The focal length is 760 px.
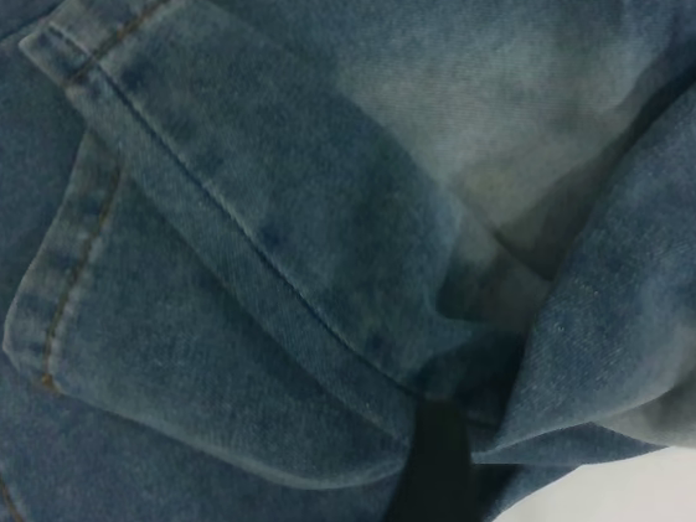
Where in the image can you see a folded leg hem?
[78,262]

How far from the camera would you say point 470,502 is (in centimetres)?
9.4

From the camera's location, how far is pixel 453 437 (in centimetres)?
11.0

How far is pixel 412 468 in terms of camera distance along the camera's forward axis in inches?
3.99

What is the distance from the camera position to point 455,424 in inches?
4.39
